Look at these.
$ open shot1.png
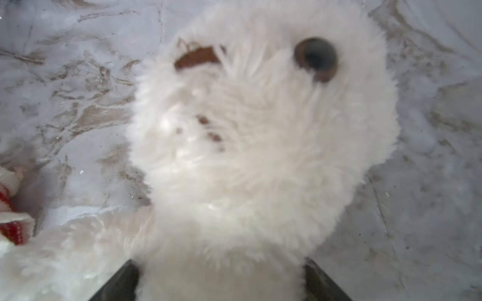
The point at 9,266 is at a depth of 8 cm.
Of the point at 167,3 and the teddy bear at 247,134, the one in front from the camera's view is the teddy bear at 247,134.
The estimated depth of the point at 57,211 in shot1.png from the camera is 15 cm.
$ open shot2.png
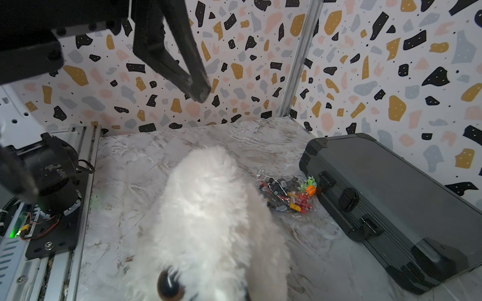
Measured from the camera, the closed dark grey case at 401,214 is 39 cm away.
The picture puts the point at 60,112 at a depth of 55 cm.
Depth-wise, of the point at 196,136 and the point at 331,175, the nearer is the point at 331,175.
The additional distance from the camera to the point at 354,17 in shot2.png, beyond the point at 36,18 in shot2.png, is 53 cm.
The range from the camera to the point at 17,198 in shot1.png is 15 cm.
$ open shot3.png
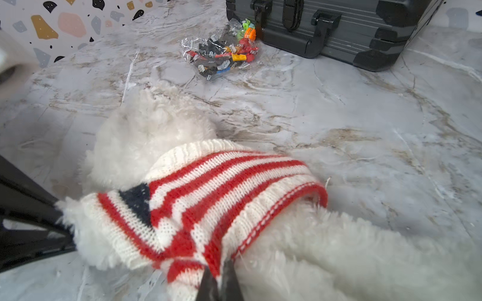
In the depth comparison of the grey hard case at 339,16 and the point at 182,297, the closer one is the point at 182,297.
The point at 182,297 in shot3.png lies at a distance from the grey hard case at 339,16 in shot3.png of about 37 cm.
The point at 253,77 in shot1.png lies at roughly 7 cm from the camera.
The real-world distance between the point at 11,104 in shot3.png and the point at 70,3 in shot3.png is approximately 29 cm.
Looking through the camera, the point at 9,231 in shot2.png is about 32 cm away.
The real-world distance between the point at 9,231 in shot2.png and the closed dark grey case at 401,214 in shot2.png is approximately 70 cm.
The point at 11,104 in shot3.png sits 35 cm from the camera.
